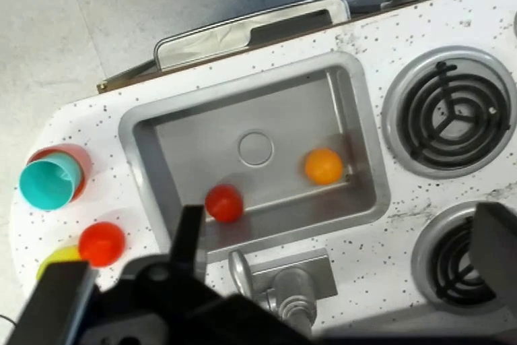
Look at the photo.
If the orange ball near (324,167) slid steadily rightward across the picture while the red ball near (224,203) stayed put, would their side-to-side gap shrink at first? No
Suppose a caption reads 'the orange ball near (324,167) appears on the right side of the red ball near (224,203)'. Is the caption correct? Yes
